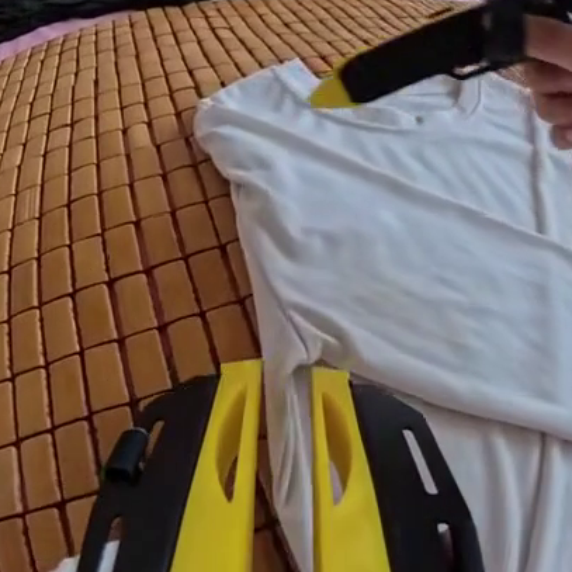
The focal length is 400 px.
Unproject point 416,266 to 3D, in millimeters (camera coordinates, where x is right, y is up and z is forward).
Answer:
(96, 17, 287)

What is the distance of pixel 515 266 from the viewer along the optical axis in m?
0.29

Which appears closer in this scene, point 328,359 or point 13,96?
point 328,359

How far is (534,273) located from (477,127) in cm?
19.9

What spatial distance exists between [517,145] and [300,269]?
315 millimetres

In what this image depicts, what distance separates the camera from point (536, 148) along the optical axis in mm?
397

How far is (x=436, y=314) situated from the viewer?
0.864ft

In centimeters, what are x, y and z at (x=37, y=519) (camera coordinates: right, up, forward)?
(-15.0, -13.0, 17.9)

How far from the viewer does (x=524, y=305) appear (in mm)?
273

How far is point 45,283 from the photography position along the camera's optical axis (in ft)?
0.88

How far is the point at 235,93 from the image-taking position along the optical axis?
0.38 metres

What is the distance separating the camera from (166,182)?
329 mm

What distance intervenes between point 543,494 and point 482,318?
0.13 metres

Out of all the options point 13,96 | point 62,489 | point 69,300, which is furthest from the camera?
point 13,96

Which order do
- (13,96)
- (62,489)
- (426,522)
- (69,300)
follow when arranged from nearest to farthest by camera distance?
(426,522)
(62,489)
(69,300)
(13,96)

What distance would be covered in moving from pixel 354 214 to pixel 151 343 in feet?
0.59

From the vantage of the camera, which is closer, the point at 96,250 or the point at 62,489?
the point at 62,489

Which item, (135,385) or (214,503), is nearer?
(214,503)

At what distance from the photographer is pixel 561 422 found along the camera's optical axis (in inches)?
8.51

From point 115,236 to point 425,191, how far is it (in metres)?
0.26

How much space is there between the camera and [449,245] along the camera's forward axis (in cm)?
30.2

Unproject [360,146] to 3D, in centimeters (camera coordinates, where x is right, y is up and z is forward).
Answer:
(6.8, 13.2, 36.1)
